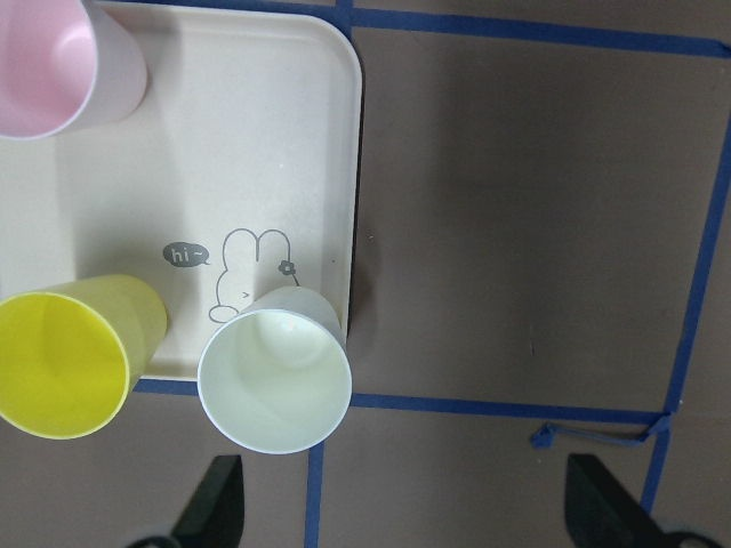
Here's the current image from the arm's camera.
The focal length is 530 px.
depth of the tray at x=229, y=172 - 31.8 cm.
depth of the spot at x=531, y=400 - 36.0 cm.
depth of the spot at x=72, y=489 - 37.0 cm.
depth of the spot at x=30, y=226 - 32.4 cm.
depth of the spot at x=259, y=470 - 36.9 cm.
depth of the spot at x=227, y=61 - 30.2 cm.
